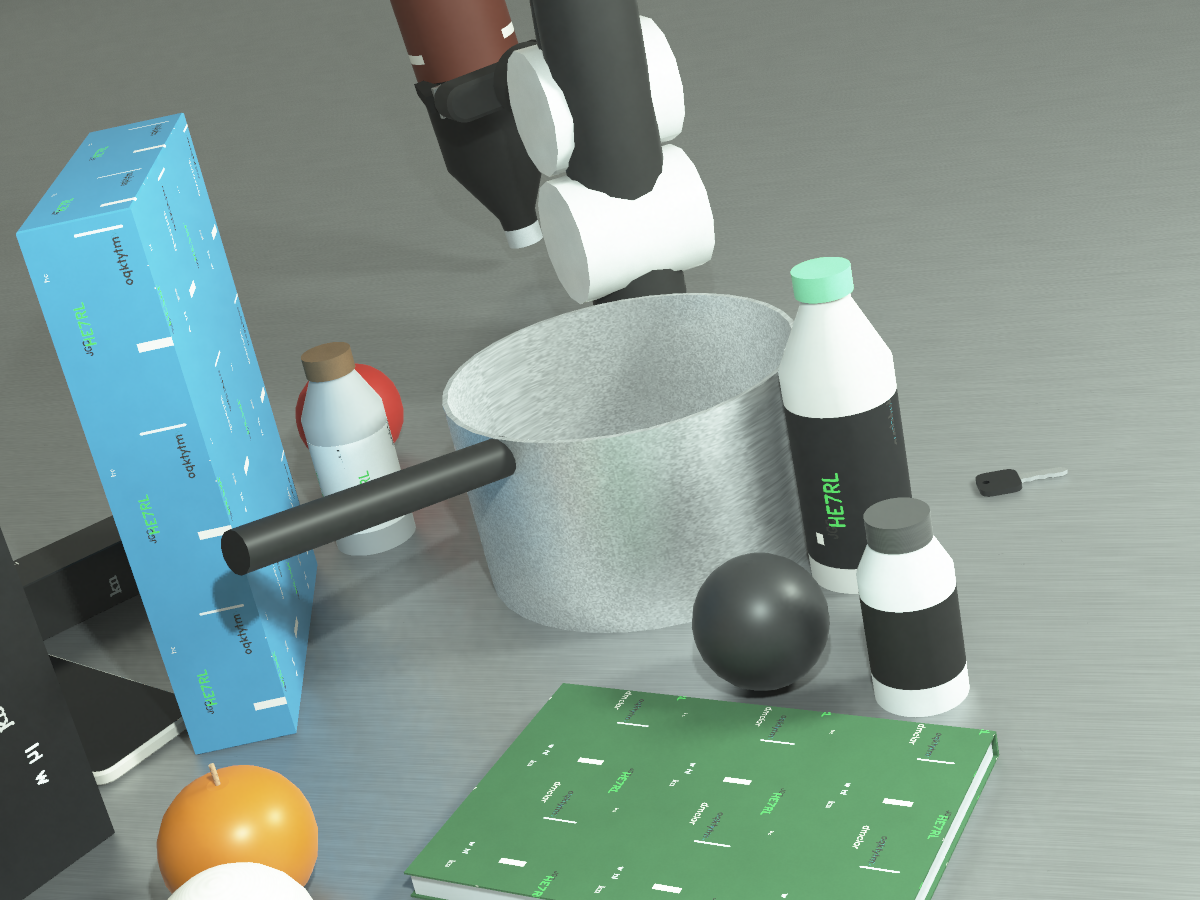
The box at x=175, y=420 and the ball at x=760, y=621 are 29.2 centimeters apart.
The bottle at x=349, y=439 appears at a camera distance of 106.7 centimeters.
Of the key at x=1011, y=480 and the box at x=175, y=420, the one sitting further away is the key.
The distance from the camera to the ball at x=760, y=621 is 83.8 centimeters.
The z-distance from the camera to the spot at pixel x=835, y=538 is 93.3 centimeters.
Measured from the camera, the spot at pixel x=907, y=864 is 71.8 centimeters away.
In the real scene, the spot at pixel x=907, y=864 and the bottle at x=349, y=439 are separated by 47.5 centimeters, point to point.
